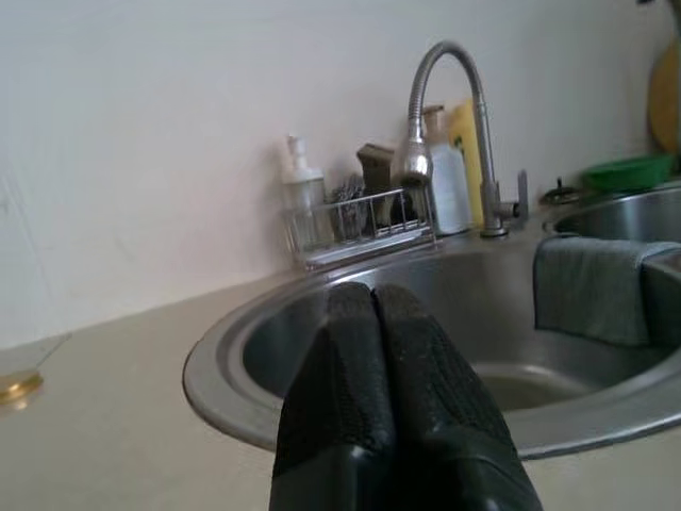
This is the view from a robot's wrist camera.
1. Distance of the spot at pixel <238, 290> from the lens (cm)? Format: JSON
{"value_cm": 58.2}
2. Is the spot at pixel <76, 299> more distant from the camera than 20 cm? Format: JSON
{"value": true}
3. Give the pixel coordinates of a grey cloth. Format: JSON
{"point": [596, 289]}
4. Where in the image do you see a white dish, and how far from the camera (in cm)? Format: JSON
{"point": null, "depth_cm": null}
